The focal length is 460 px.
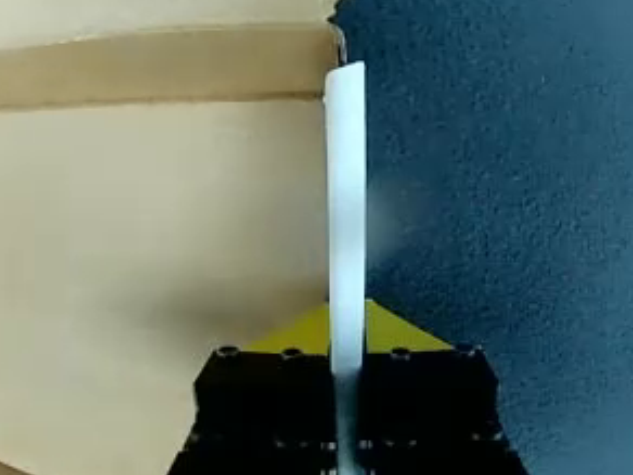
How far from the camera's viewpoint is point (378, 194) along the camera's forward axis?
10.8 cm

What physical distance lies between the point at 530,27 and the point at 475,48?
0.016 meters

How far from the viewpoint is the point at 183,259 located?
0.109 metres

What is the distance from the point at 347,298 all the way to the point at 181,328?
0.055 metres

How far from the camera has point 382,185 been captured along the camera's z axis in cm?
10.7

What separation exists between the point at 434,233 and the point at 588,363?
6.5 cm

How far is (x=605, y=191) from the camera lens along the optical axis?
4.09 inches

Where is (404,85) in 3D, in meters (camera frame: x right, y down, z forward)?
(0.021, -0.035, 0.102)

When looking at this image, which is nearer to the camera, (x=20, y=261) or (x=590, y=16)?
(x=590, y=16)

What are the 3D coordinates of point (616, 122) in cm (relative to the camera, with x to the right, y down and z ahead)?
(8.0, -2.7, 10.0)

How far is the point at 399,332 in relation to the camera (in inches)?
3.44

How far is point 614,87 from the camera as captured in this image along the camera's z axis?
0.098 m

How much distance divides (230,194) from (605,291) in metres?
0.104

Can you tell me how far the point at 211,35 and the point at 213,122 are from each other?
20 millimetres

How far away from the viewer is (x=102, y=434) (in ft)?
0.417

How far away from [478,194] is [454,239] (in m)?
0.013

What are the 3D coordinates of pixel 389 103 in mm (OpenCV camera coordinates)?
(17, -31, 103)

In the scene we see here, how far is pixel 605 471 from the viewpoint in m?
0.125

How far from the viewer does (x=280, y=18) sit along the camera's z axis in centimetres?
9.6
